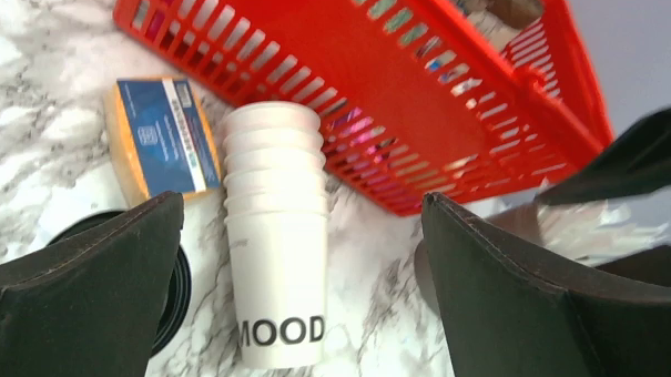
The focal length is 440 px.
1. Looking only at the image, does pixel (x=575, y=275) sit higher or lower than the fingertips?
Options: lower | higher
lower
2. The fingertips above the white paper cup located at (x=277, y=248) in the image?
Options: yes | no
yes
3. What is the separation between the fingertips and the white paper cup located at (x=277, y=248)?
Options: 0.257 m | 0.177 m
0.177 m
